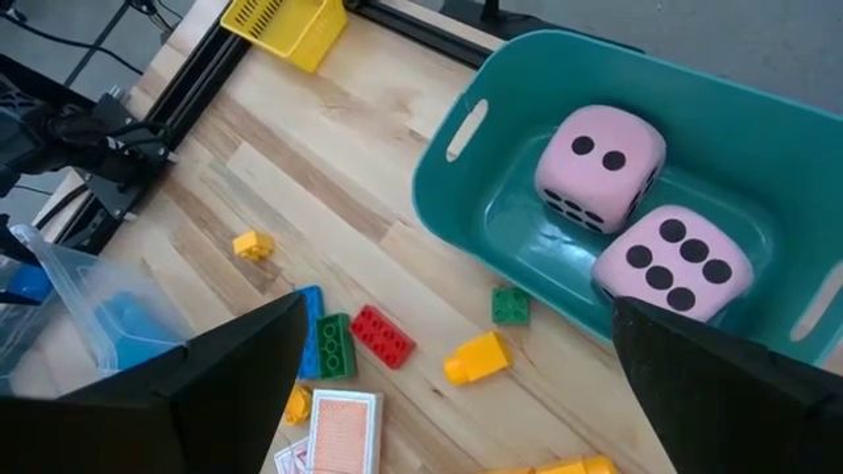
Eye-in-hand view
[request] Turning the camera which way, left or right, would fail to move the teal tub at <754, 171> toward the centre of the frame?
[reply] left
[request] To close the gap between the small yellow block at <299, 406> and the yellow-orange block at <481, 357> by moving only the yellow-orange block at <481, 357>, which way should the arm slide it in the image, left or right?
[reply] left
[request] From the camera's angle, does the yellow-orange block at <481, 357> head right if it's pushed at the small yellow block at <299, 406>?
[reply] no
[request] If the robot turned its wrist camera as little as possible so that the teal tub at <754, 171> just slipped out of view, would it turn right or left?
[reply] left
